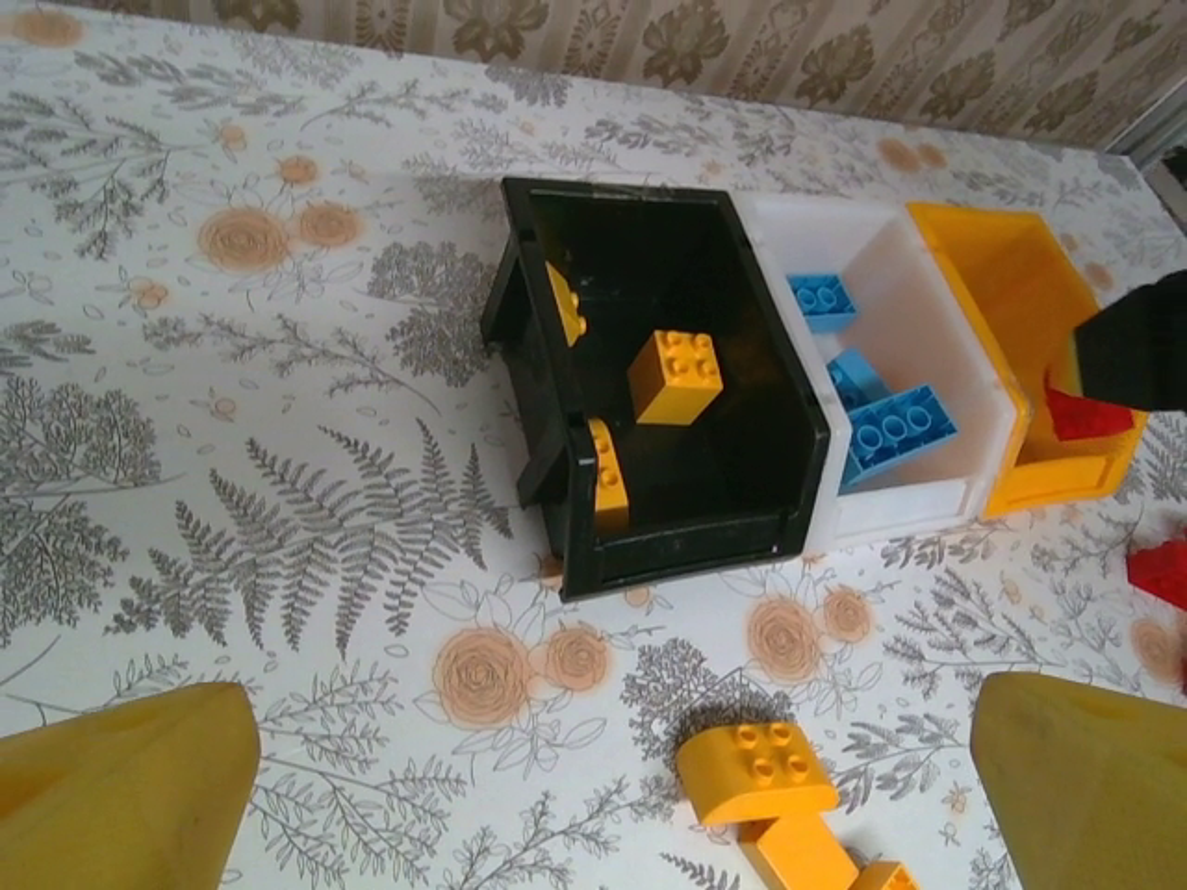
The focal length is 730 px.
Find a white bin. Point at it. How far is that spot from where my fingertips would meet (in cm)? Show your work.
Where the fingertips would meet: pixel (613, 710), depth ≈ 9.4 cm
White bin: pixel (913, 332), depth ≈ 40.5 cm
Forward = object depth - fingertip depth = 40.5 - 9.4 = 31.1 cm
Right of the fingertips ≈ 17.5 cm
Down from the fingertips ≈ -9.8 cm
Distance = √(forward² + right² + down²) = √(31.1² + 17.5² + (-9.8)²) = 37.0 cm
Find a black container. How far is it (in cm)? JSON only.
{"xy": [724, 486], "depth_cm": 37.3}
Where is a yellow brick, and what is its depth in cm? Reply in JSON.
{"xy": [674, 371], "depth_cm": 34.5}
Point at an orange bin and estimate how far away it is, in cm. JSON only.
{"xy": [1011, 277], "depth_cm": 46.9}
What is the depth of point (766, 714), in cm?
33.0
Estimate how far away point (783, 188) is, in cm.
51.7
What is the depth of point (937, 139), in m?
0.623
